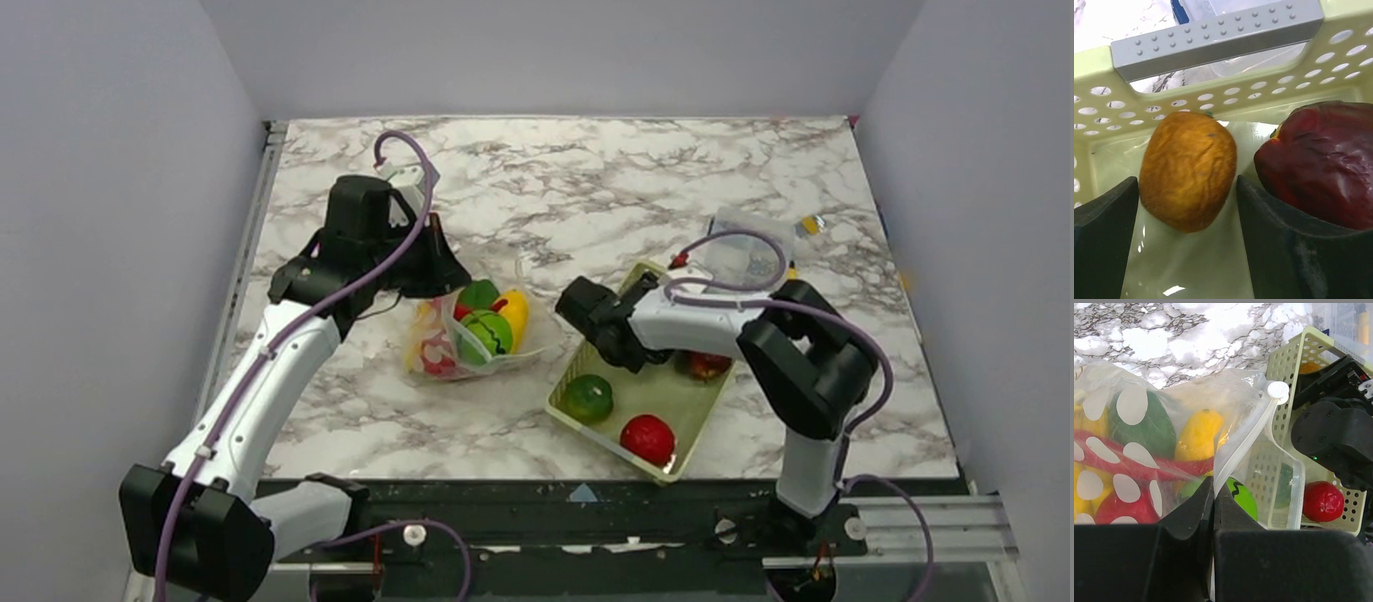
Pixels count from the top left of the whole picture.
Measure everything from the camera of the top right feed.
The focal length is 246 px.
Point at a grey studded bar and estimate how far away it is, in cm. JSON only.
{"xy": [1217, 34], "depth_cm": 8.8}
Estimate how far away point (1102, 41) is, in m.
0.184
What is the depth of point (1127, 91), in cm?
11.1
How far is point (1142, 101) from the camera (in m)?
0.123
